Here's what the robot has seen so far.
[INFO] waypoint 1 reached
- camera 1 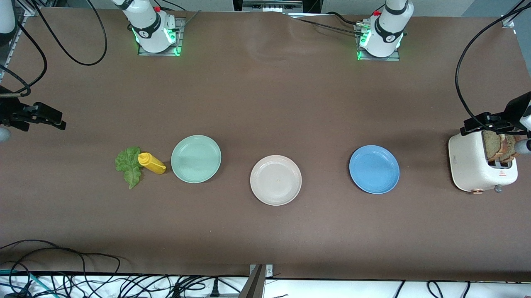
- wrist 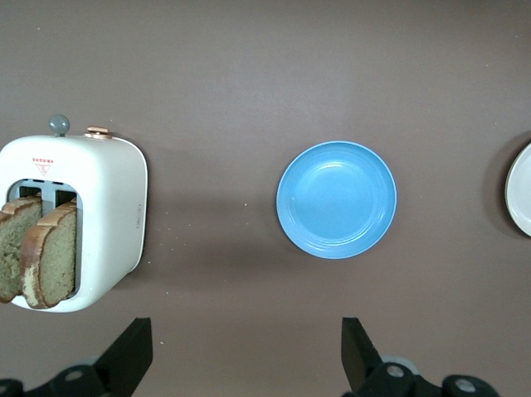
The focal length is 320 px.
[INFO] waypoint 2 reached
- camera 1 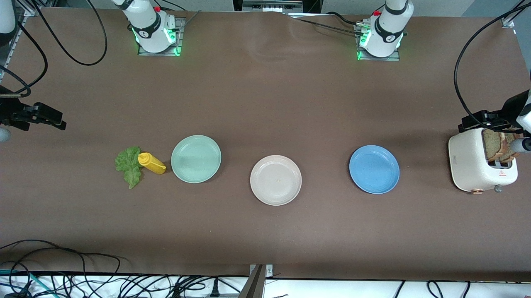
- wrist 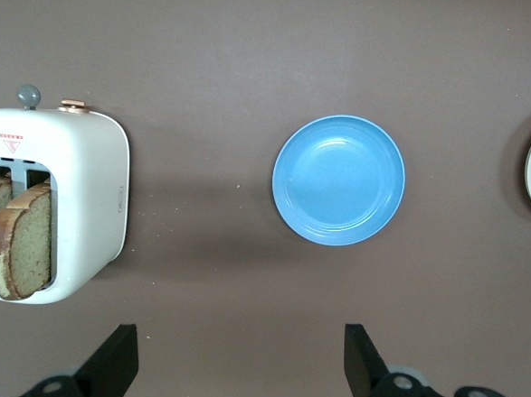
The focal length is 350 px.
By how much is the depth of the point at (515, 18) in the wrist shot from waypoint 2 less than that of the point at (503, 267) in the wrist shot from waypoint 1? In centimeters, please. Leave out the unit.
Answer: 7.8
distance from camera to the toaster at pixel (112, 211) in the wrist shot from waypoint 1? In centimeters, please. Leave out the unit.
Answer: 41.1
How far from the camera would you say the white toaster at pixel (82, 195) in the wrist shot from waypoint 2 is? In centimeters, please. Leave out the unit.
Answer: 38.9
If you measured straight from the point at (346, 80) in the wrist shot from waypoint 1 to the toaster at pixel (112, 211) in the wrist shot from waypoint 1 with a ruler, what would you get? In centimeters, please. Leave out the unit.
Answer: 40.4
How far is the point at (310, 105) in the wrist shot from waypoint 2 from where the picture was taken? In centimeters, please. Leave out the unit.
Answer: 52.3
